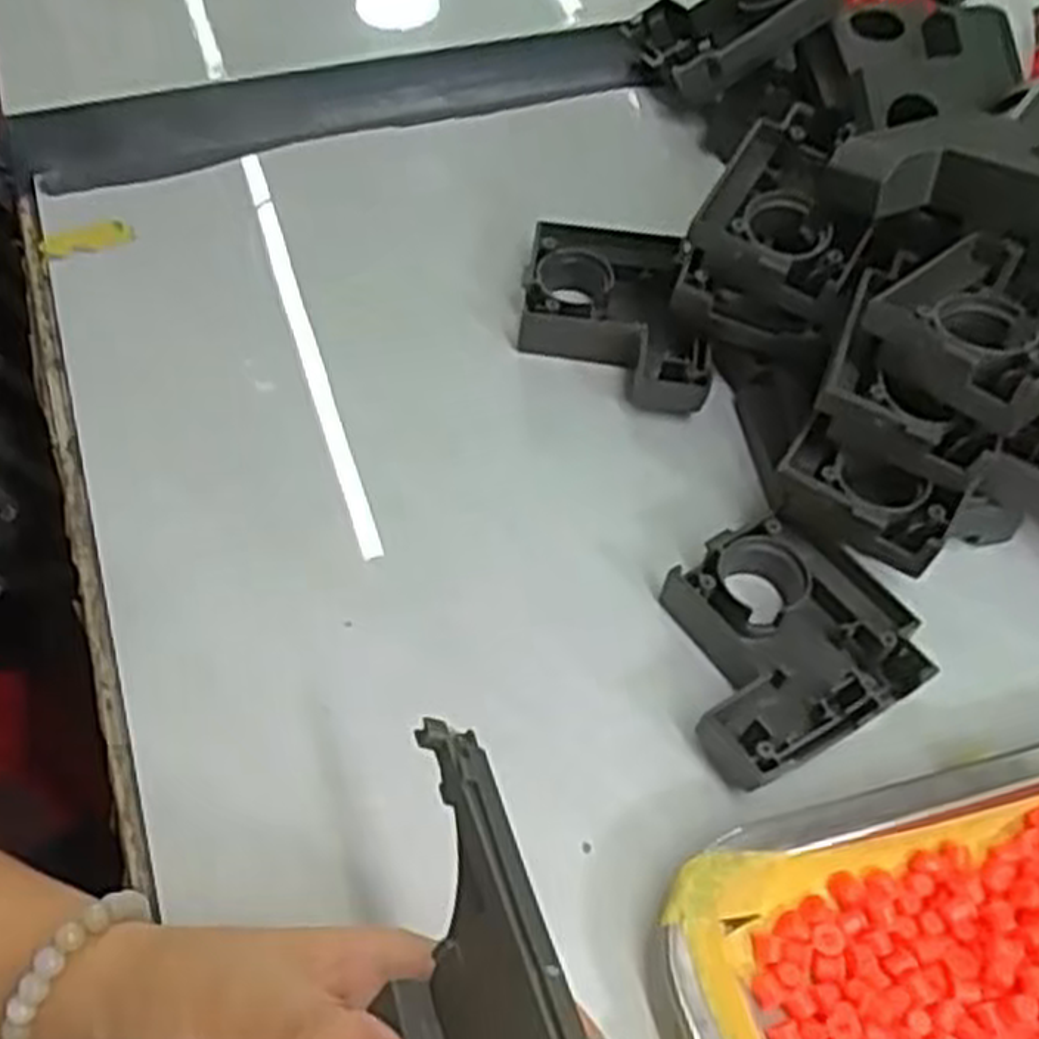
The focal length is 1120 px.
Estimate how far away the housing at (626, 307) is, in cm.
44.5
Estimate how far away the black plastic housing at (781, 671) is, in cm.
37.3
